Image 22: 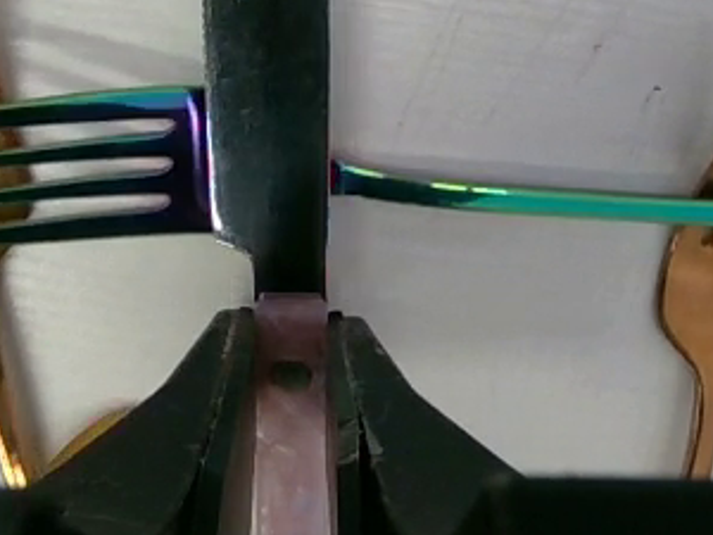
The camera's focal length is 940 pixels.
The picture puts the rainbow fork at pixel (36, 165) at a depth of 13.9 cm.
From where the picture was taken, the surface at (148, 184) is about 14.1 cm away.
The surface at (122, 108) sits 13.5 cm from the camera.
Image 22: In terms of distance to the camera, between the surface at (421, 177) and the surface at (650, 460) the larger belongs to the surface at (650, 460).
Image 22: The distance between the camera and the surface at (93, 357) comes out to 15.7 cm.
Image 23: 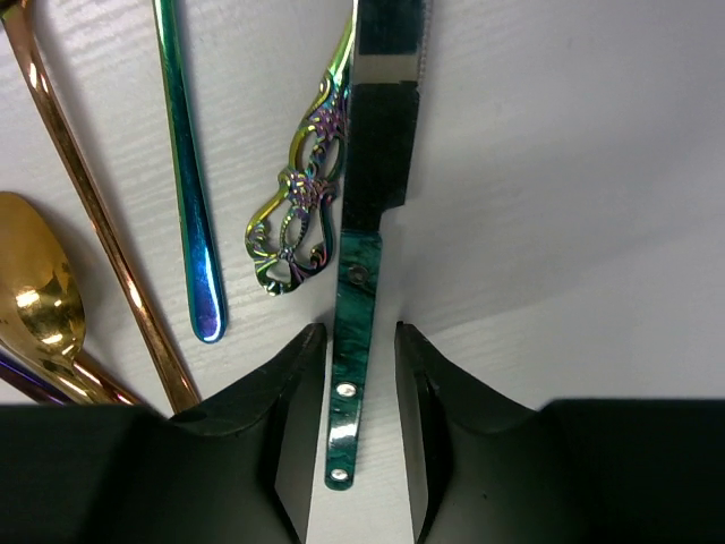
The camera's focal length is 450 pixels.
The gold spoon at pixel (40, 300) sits 13.6 cm from the camera.
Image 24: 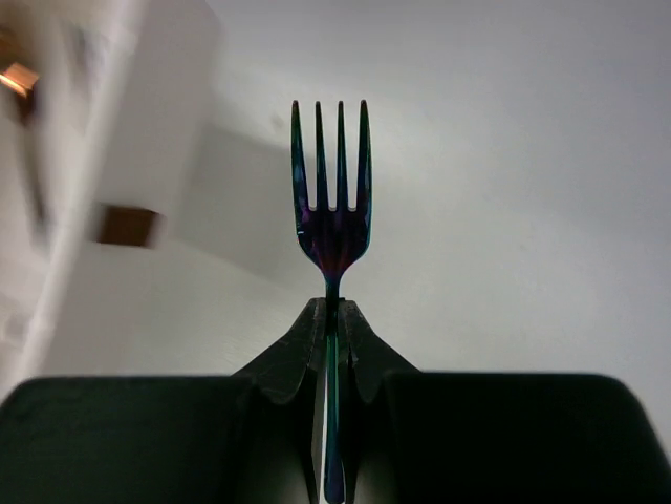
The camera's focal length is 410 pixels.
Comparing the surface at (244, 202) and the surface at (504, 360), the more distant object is the surface at (244, 202).
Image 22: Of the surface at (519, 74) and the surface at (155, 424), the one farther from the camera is the surface at (519, 74).
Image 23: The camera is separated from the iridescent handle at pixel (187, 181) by 12.3 cm.
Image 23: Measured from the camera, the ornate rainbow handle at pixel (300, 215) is 12.9 cm away.
